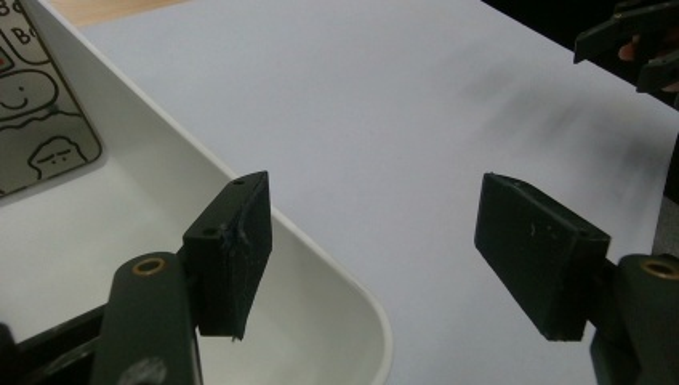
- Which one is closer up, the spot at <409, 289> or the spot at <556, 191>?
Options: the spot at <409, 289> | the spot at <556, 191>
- the spot at <409, 289>
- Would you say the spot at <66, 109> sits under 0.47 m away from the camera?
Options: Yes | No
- Yes
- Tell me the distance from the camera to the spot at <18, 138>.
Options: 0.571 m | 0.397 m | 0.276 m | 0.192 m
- 0.192 m
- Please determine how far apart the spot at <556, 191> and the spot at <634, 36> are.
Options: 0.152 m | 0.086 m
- 0.152 m
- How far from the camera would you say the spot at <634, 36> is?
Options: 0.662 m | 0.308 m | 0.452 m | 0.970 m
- 0.308 m
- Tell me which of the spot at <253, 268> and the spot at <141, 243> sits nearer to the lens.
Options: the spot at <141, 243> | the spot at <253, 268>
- the spot at <253, 268>
